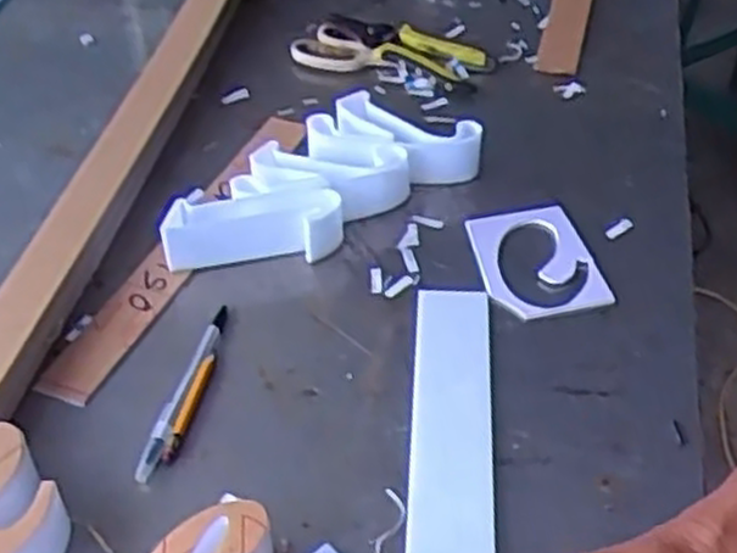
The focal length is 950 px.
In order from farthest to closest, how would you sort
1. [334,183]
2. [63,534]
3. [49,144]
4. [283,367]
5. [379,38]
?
[379,38] → [49,144] → [334,183] → [283,367] → [63,534]

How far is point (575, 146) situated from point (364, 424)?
0.357 meters

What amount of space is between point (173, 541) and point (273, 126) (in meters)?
0.429

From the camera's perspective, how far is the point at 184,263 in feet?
2.285

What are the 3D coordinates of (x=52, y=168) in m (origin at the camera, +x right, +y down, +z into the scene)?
(-0.261, -0.089, 0.794)

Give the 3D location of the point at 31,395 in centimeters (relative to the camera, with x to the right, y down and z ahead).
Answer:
(-22.0, 7.7, 62.3)

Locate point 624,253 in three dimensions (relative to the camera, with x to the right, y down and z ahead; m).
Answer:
(0.196, -0.017, 0.719)

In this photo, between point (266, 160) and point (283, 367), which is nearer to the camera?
point (283, 367)

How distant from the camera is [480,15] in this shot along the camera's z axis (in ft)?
3.159

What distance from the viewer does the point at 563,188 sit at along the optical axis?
760 millimetres

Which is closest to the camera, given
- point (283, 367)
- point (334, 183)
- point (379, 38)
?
point (283, 367)

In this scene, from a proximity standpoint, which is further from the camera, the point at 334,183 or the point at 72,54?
the point at 72,54

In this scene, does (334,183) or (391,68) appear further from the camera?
(391,68)

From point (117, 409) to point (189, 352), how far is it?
61 millimetres

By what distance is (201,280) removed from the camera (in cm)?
69.8

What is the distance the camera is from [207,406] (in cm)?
61.1

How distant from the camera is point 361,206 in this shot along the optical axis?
73.3 centimetres

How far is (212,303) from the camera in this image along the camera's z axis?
682mm

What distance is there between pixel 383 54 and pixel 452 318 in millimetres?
327

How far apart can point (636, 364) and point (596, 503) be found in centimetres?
12.3

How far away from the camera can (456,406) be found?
601 mm

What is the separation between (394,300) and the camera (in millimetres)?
680

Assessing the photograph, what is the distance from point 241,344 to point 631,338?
27.1 centimetres
